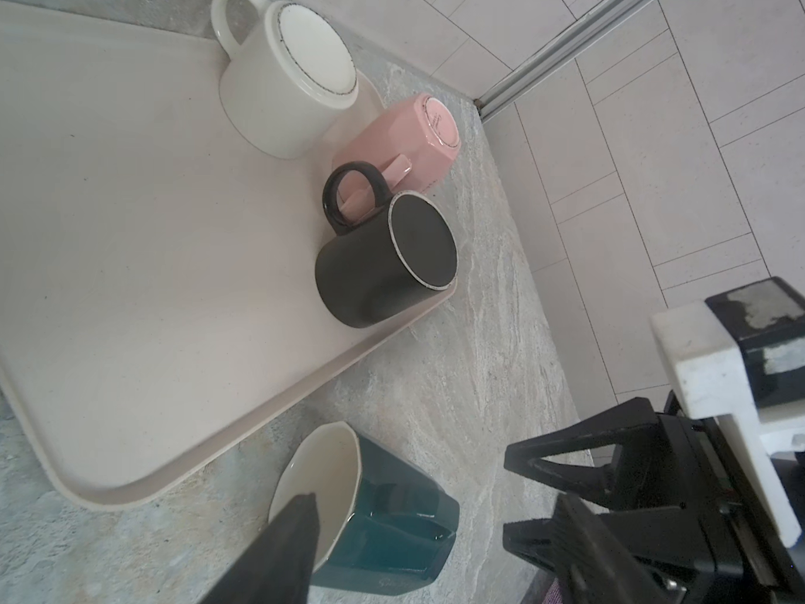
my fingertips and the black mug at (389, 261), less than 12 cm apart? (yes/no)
No
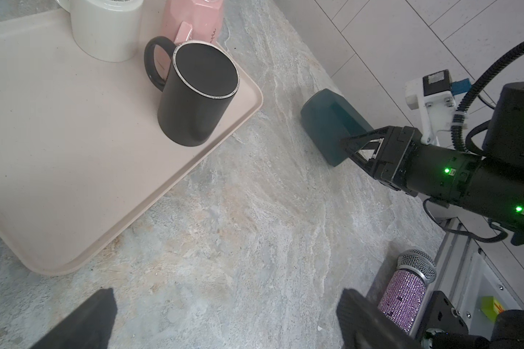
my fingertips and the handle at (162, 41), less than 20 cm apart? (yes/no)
No
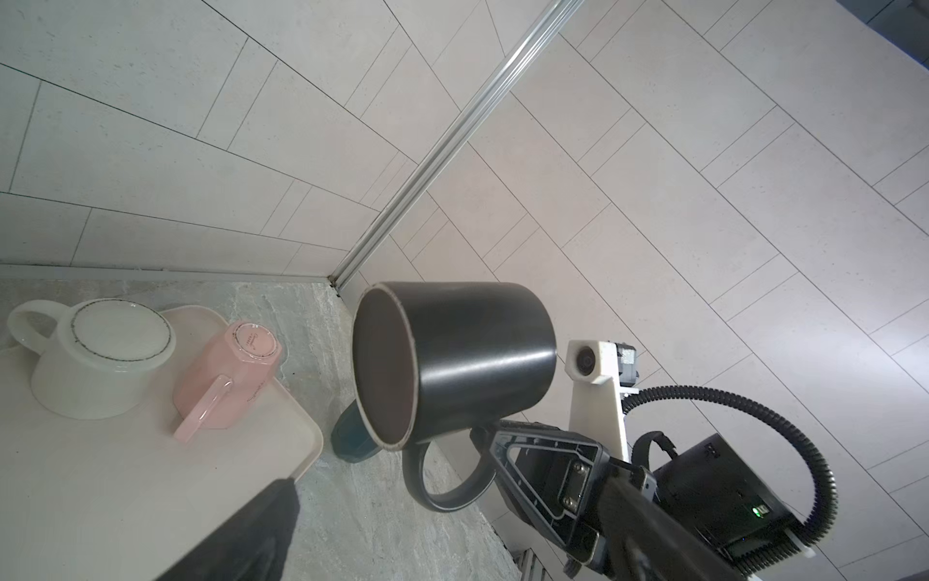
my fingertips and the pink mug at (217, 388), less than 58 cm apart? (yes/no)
Yes
